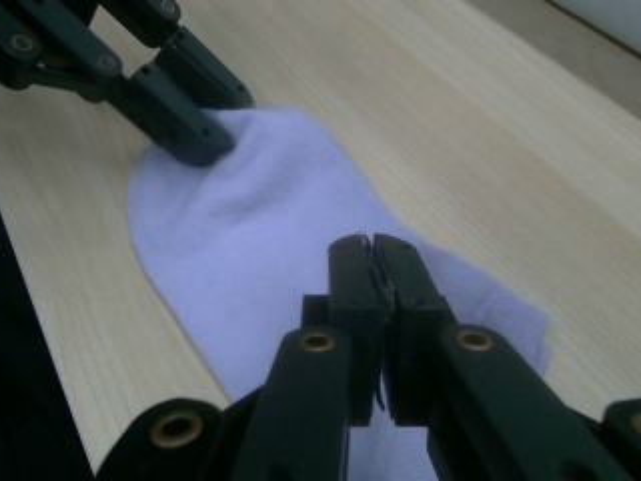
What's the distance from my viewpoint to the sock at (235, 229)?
163 mm
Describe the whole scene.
A pale purple sock lies on a light wood-grain table. One black gripper reaches in from the top left and touches the fabric, while another extends over the sock from the bottom with its fingers close together.
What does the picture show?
Two black robotic grippers are at a pale purple sock on a light wooden surface.
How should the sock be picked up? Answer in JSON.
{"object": "sock", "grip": "pinch a fold of the fabric", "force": "gentle", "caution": "avoid scraping the table or hitting the other gripper"}
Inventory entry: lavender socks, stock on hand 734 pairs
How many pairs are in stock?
734 pairs
